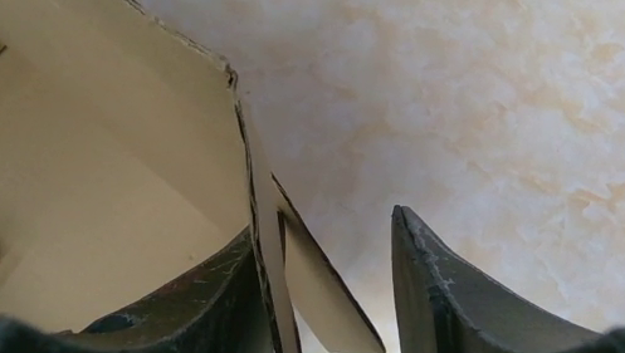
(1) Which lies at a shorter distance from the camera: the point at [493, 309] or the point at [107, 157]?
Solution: point at [493, 309]
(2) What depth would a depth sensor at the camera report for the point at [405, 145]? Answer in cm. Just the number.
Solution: 36.6
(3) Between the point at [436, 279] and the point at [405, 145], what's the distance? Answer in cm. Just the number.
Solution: 27.8
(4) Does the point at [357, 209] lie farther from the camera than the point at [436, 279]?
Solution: yep
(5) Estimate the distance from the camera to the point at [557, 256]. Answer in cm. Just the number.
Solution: 34.9
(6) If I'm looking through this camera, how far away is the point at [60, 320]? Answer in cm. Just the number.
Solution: 37.6
